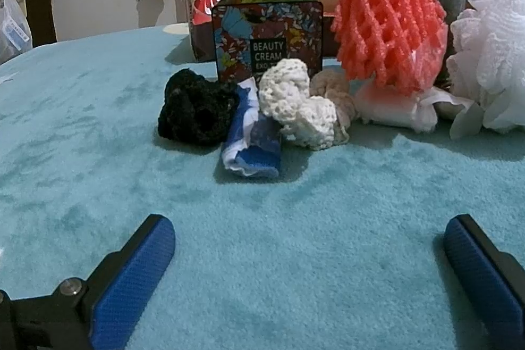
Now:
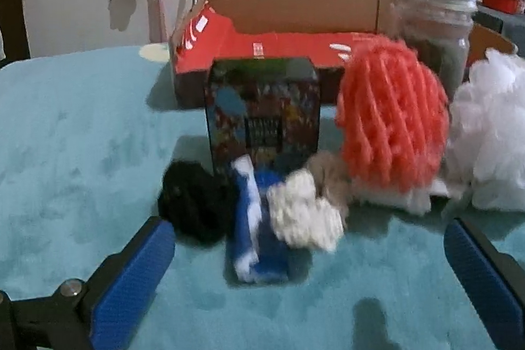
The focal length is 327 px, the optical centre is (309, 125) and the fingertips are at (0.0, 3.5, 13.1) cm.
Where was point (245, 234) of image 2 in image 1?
[238, 130]
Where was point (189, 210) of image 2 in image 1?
[185, 110]
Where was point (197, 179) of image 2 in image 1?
[198, 84]
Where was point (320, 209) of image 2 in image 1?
[312, 99]
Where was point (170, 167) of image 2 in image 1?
[173, 76]
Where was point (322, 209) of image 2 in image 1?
[315, 99]
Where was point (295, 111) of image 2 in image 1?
[299, 33]
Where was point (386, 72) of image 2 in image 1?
out of view
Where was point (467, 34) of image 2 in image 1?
out of view
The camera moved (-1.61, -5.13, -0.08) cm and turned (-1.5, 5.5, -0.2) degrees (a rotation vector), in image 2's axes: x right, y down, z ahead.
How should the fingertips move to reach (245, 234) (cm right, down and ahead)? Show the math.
In image 1: (238, 130)
Lens distortion: small
Without the rotation = (238, 130) rotated by (1.5, -5.5, 0.2) degrees = (204, 121)
Parallax in y = 121 - 234 = -113 px
Pixels from centre = 121 - 125 = -4 px
Depth = (focal length · move down - pixels from centre · move ahead) / parallax = (327 · (-5.13) - (-4) · (-0.08)) / (-113) = (-1677.51 - 0.32) / (-113) = -1677.83 / (-113) = 14.8 cm
Right of the camera ≈ -3.1 cm
Down from the camera ≈ 5.2 cm
Offset = (right, down, depth) - fingertips = (-3.1, 5.2, 14.8) - (0.0, 3.5, 13.1) = (-3.1, 1.7, 1.7) cm
Would closing now pinch that exact spot? no
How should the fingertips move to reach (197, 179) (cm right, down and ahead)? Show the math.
In image 1: (198, 84)
Lens distortion: small
Without the rotation = (198, 84) rotated by (1.5, -5.5, 0.2) degrees = (161, 73)
Parallax in y = 73 - 179 = -106 px
Pixels from centre = 73 - 125 = -52 px
Depth = (focal length · move down - pixels from centre · move ahead) / parallax = (327 · (-5.13) - (-52) · (-0.08)) / (-106) = (-1677.51 - 4.16) / (-106) = -1681.67 / (-106) = 15.9 cm
Right of the camera ≈ -5.7 cm
Down from the camera ≈ 2.7 cm
Offset = (right, down, depth) - fingertips = (-5.7, 2.7, 15.9) - (0.0, 3.5, 13.1) = (-5.7, -0.8, 2.8) cm
Would closing now pinch that exact spot? no
